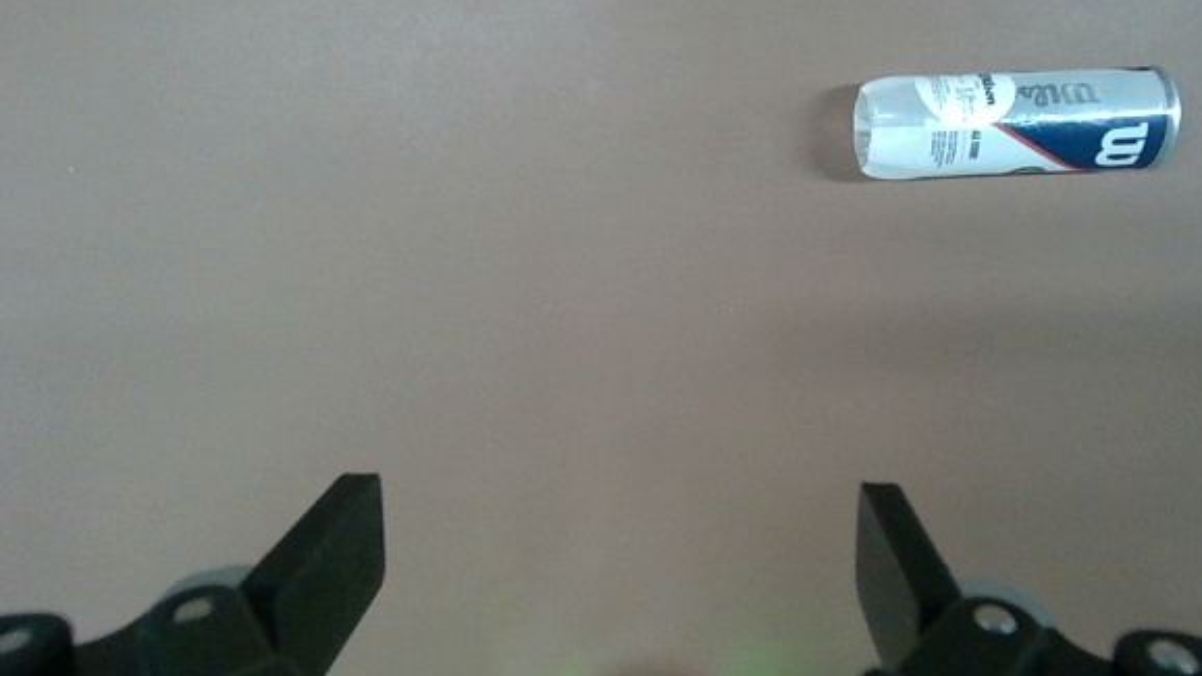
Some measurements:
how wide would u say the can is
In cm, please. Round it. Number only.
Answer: 7
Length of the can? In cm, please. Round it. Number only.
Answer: 22
